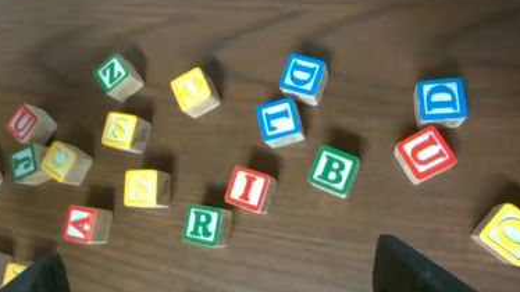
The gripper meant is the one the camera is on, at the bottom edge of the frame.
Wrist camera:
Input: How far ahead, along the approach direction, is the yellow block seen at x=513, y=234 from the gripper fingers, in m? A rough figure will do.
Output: 0.16 meters.
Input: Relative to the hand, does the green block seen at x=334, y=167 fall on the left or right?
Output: Right.
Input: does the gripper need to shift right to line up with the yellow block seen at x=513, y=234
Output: Yes.
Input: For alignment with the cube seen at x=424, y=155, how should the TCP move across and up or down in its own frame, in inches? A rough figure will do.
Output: Right 6 inches / down 3 inches.
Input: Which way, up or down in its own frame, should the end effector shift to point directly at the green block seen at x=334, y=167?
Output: Down.
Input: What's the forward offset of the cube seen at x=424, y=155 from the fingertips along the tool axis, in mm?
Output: 206 millimeters.
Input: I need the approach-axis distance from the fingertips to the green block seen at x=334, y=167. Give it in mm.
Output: 218 millimeters.
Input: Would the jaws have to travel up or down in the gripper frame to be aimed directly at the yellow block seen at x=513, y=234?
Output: Down.
